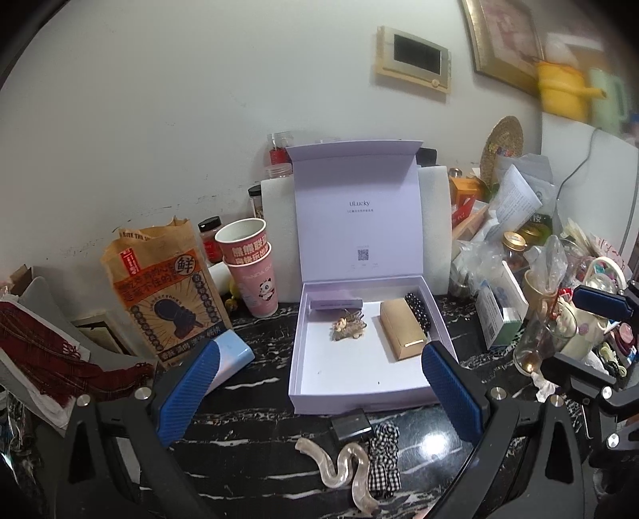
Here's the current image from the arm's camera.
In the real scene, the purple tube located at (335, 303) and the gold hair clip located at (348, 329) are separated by 5.1 cm, point to point.
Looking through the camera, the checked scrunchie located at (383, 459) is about 21.2 cm away.
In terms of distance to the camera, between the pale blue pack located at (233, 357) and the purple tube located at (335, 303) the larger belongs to the purple tube.
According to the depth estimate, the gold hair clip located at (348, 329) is 39.2 cm from the camera.
